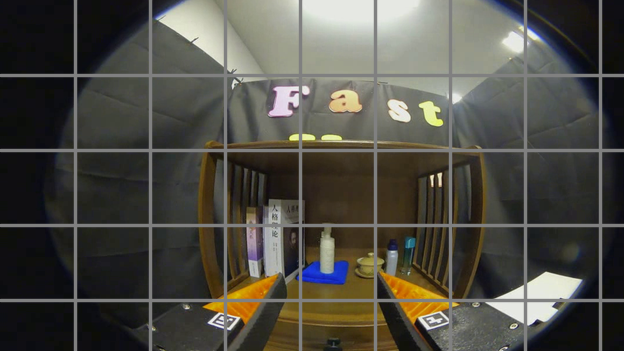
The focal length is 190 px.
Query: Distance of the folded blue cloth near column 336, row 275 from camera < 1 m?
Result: Yes
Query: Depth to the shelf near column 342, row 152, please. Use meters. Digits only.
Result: 0.343
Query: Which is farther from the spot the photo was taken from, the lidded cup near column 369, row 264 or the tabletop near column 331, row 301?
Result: lidded cup
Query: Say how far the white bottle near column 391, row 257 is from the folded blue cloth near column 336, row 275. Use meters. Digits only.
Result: 0.168
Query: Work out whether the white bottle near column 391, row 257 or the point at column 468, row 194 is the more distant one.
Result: point at column 468, row 194
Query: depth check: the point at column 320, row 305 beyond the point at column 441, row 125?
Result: No
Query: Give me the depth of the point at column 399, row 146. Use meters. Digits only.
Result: 0.292
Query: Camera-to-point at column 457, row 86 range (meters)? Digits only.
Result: 1.854
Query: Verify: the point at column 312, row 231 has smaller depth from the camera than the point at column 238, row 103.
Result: Yes
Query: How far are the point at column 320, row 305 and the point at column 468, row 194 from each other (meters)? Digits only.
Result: 1.172
